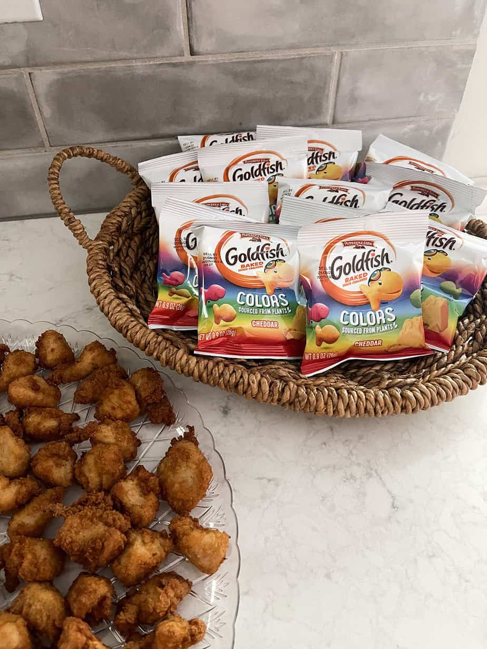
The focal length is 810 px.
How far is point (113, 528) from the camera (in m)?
0.58
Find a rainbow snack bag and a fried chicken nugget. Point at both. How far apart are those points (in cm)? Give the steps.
Rainbow snack bag: pixel (362, 289), depth ≈ 68.7 cm
Fried chicken nugget: pixel (184, 473), depth ≈ 61.0 cm
Gap across the image ≈ 20.2 cm
Depth gap = 68.7 − 61.0 = 7.7 cm
Total distance = √(gap across the image² + depth gap²) = √(20.2² + 7.7²) = 21.6 cm
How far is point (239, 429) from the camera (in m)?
0.67
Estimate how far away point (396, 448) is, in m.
0.66
